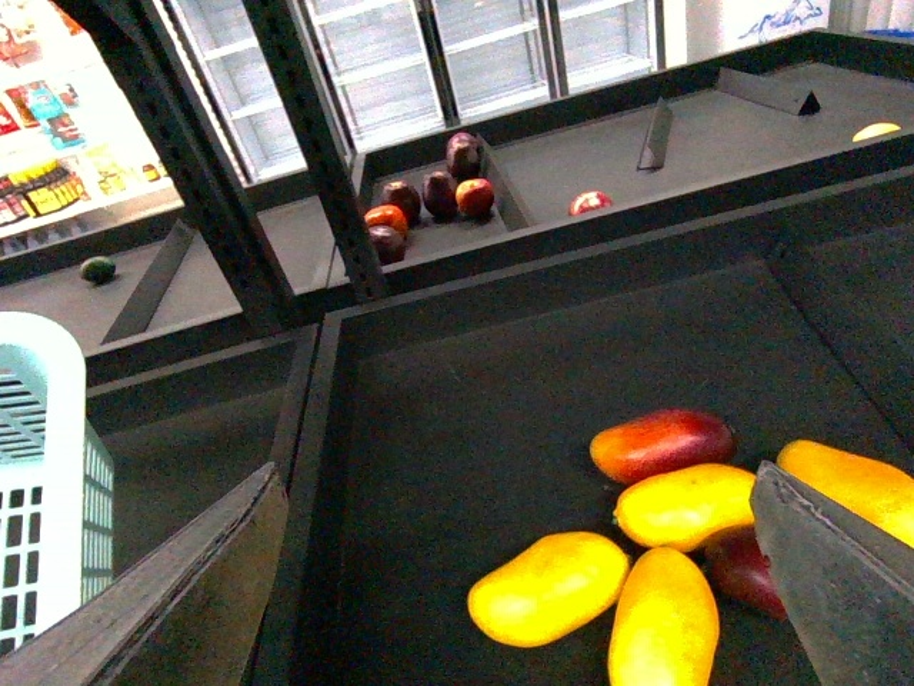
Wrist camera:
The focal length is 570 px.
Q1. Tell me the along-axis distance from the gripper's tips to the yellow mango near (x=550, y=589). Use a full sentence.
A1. In the pointing direction, the distance still to close between the jaws and the yellow mango near (x=550, y=589) is 19.6 cm.

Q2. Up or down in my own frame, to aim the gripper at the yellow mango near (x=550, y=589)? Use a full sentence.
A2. To aim directly at the yellow mango near (x=550, y=589), the end effector must shift, in its own frame, down.

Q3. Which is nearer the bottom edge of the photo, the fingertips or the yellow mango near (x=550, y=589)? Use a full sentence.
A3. The yellow mango near (x=550, y=589) is closer to the bottom edge than the fingertips.

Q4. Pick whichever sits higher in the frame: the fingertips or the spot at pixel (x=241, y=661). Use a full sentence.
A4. The fingertips are higher in the frame.

